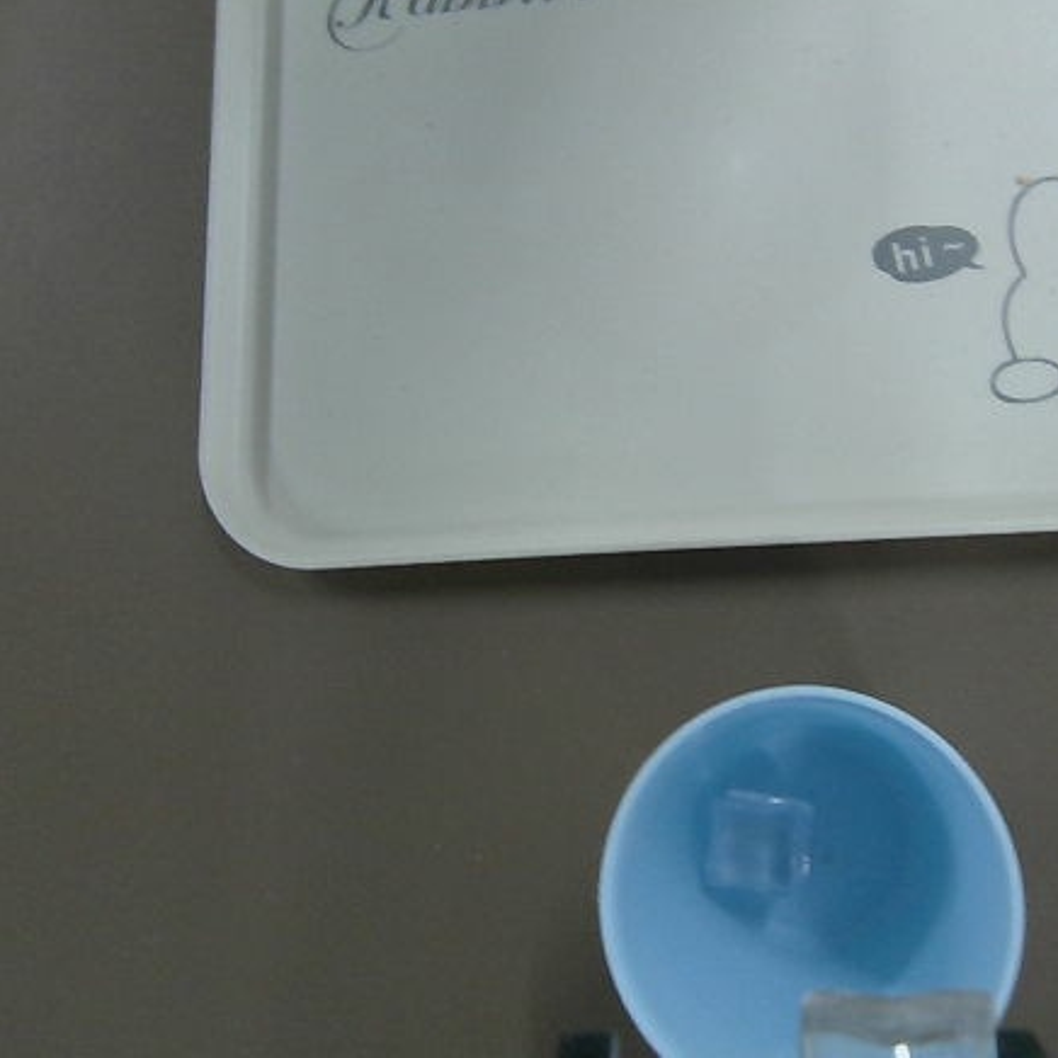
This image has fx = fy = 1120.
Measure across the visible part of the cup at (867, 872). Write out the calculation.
Real span ≈ 7.6 cm
Endpoints: (600, 872), (1020, 872)
Apparent span = 1020 − 600 = 420 px
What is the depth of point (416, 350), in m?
0.321
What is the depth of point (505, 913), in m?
0.290
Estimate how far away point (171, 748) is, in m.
0.309
